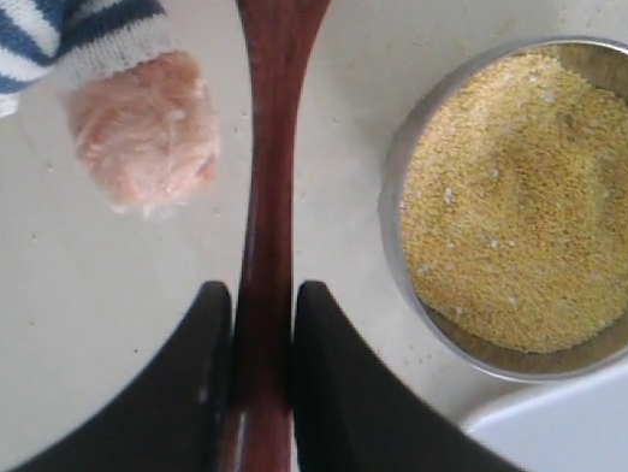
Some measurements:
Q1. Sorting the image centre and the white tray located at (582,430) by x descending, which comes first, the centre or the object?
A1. the object

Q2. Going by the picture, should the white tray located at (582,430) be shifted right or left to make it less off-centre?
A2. left

